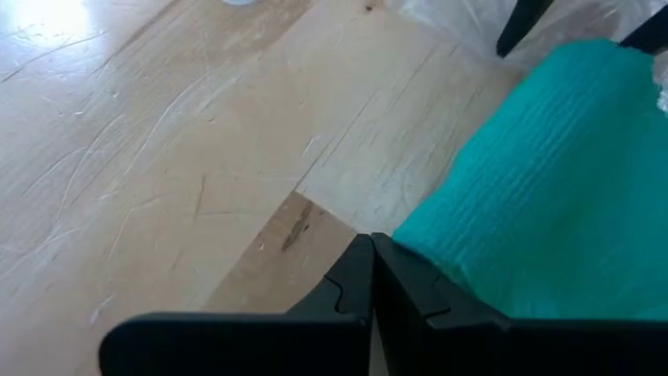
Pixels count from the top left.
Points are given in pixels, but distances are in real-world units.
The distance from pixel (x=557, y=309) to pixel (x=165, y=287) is 11.8 cm.
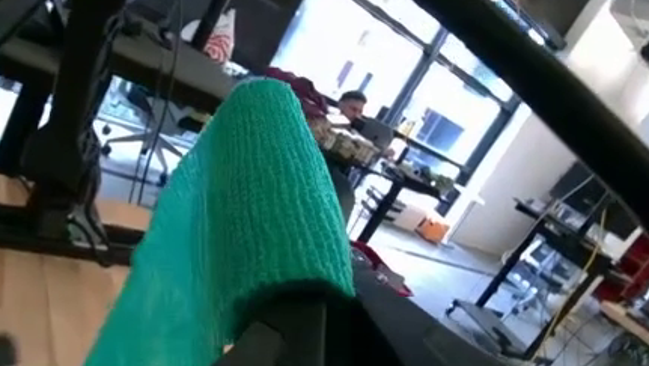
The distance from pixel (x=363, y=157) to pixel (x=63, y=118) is 223.7 cm.
